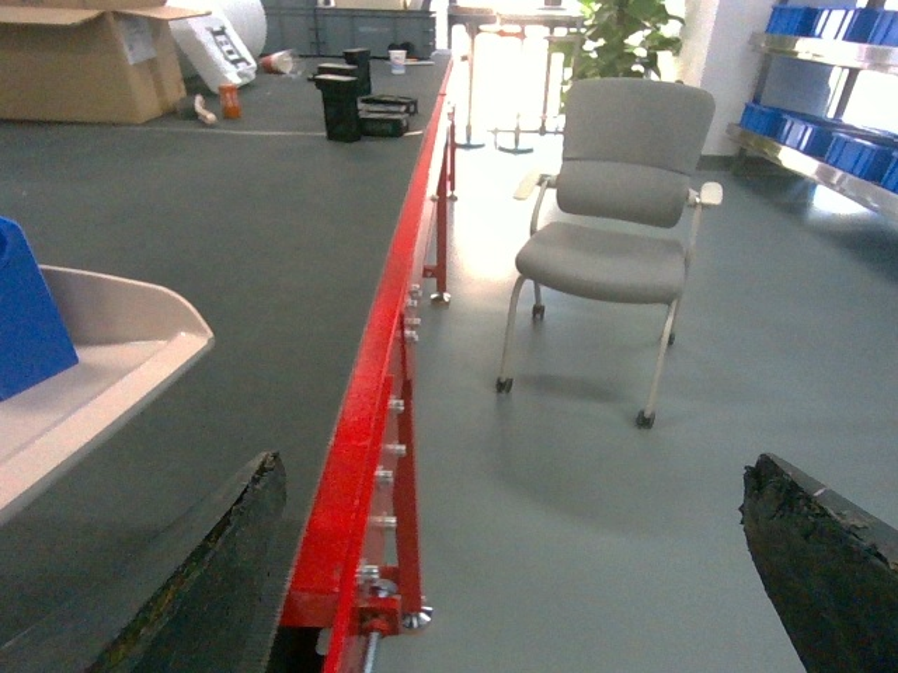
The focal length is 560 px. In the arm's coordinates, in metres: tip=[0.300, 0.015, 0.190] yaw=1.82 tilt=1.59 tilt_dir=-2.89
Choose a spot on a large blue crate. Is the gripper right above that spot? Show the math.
Large blue crate: pixel (35, 344)
Going straight down, the gripper lands: below the image
Gap right in the image ≈ -0.232 m
Gap up in the image ≈ 0.175 m
Image right, in the arm's axes = (cos(yaw), sin(yaw)) = (cos(1.82), sin(1.82)) = (-0.247, 0.969)
Image up, in the arm's axes = (-sin(yaw), cos(yaw)) = (-0.969, -0.247)
Move = gap right × image right + gap up × image up = -0.232 × (-0.247, 0.969) + 0.175 × (-0.969, -0.247) = (-0.112, -0.268) m
New position = tip + move = (0.300, 0.015) + (-0.112, -0.268) = (0.188, -0.253) m
Length of the move = √((-0.112)² + (-0.268)²) = 0.290 m
Lined up (within 0.02 m)? 0.290 ≥ 0.02, so no
